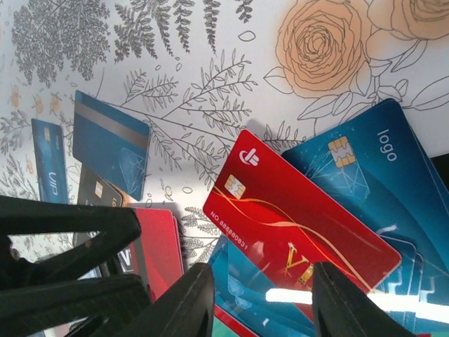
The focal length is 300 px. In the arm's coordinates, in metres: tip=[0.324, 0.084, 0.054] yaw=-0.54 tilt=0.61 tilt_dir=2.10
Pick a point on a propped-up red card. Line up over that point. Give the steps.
Propped-up red card: at (291, 228)
Going straight down, the gripper lands at: (317, 236)
Gap right in the image ≈ -0.012 m
Gap up in the image ≈ 0.002 m
Image right, in the arm's axes = (cos(yaw), sin(yaw)) = (cos(-0.54), sin(-0.54)) = (0.858, -0.514)
Image up, in the arm's axes = (-sin(yaw), cos(yaw)) = (0.514, 0.858)
Move = gap right × image right + gap up × image up = -0.012 × (0.858, -0.514) + 0.002 × (0.514, 0.858) = (-0.009, 0.008) m
Goal = tip + move = (0.324, 0.084) + (-0.009, 0.008) = (0.315, 0.092) m
Distance to move = √((-0.009)² + 0.008²) = 0.012 m
Lined up before moving (within 0.02 m)? 0.012 < 0.02, so yes
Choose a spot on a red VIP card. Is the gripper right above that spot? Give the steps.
Red VIP card: at (161, 272)
Going straight down, the gripper lands at: (317, 236)
Gap right in the image ≈ -0.107 m
Gap up in the image ≈ -0.047 m
Image right, in the arm's axes = (cos(yaw), sin(yaw)) = (cos(-0.54), sin(-0.54)) = (0.858, -0.514)
Image up, in the arm's axes = (-sin(yaw), cos(yaw)) = (0.514, 0.858)
Move = gap right × image right + gap up × image up = -0.107 × (0.858, -0.514) + (-0.047) × (0.514, 0.858) = (-0.116, 0.015) m
Goal = tip + move = (0.324, 0.084) + (-0.116, 0.015) = (0.208, 0.099) m
Distance to move = √((-0.116)² + 0.015²) = 0.117 m
Lined up (within 0.02 m)? 0.117 ≥ 0.02, so no
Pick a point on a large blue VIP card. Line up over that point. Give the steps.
Large blue VIP card: at (111, 136)
Going straight down, the gripper lands at: (317, 236)
Gap right in the image ≈ -0.150 m
Gap up in the image ≈ 0.041 m
Image right, in the arm's axes = (cos(yaw), sin(yaw)) = (cos(-0.54), sin(-0.54)) = (0.858, -0.514)
Image up, in the arm's axes = (-sin(yaw), cos(yaw)) = (0.514, 0.858)
Move = gap right × image right + gap up × image up = -0.150 × (0.858, -0.514) + 0.041 × (0.514, 0.858) = (-0.108, 0.112) m
Goal = tip + move = (0.324, 0.084) + (-0.108, 0.112) = (0.216, 0.196) m
Distance to move = √((-0.108)² + 0.112²) = 0.156 m
Lined up before moving (within 0.02 m)? 0.156 ≥ 0.02, so no
